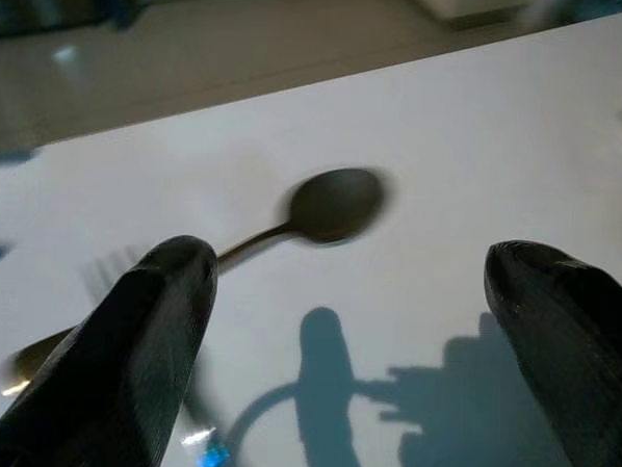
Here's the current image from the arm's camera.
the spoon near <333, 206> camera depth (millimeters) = 221
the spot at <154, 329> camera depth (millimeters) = 68
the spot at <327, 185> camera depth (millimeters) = 229
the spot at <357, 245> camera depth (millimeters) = 221
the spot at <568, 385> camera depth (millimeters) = 72
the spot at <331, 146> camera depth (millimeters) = 261
